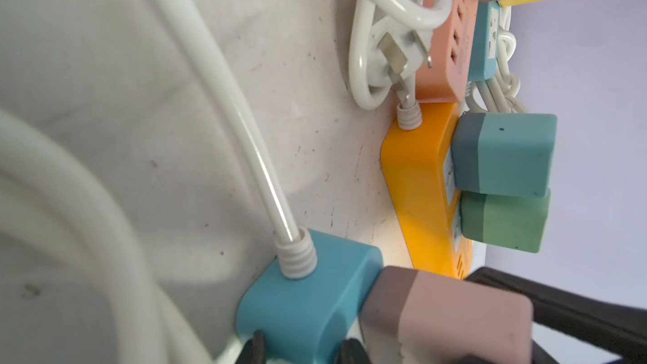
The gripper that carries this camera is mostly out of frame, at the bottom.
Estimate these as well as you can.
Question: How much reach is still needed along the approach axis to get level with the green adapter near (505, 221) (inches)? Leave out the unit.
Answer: 4.0

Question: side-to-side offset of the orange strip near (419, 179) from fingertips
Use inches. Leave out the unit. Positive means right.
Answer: 2.5

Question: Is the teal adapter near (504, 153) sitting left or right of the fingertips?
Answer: right

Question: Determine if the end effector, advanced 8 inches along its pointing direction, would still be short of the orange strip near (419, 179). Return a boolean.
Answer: false

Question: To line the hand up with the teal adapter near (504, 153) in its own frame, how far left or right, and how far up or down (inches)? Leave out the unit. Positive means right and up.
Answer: 4.1, 1.1

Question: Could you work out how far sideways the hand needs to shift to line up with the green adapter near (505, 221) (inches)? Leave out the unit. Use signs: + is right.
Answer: 5.0

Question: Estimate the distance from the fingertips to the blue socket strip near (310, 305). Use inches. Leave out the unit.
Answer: 0.6

